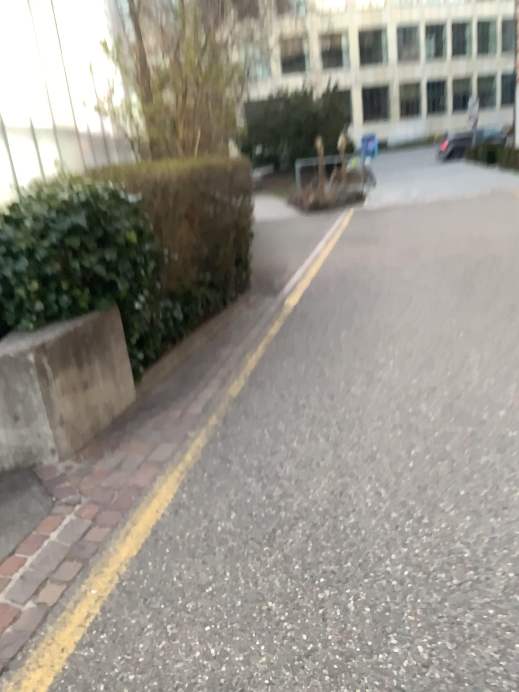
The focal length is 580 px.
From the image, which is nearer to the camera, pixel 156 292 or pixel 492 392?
pixel 492 392

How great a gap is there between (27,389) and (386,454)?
184cm

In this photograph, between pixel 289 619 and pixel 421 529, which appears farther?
pixel 421 529

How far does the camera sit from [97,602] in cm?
205

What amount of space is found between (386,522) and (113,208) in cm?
240

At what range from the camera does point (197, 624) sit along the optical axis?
6.19 ft

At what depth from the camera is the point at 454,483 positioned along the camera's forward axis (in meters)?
2.42

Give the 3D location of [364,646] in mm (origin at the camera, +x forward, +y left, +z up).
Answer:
(1716, -315, -908)

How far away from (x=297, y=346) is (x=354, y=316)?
2.39 ft

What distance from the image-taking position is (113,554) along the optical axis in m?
2.30

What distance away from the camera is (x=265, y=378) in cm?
389

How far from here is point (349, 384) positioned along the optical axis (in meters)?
3.59

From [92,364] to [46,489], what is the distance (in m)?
0.80

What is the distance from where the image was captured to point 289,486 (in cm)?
260

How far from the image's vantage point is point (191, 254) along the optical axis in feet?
15.6

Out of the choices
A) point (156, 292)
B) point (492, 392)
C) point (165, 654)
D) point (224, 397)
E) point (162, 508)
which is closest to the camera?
point (165, 654)

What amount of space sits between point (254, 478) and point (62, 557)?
34.8 inches

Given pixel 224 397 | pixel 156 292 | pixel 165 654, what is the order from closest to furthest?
1. pixel 165 654
2. pixel 224 397
3. pixel 156 292

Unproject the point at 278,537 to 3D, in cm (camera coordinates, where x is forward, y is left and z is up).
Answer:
(226, -8, -77)

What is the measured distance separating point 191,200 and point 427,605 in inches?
138

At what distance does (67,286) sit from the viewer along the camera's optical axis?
3.29 meters

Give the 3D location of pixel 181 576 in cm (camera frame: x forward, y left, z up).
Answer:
(212, 28, -87)
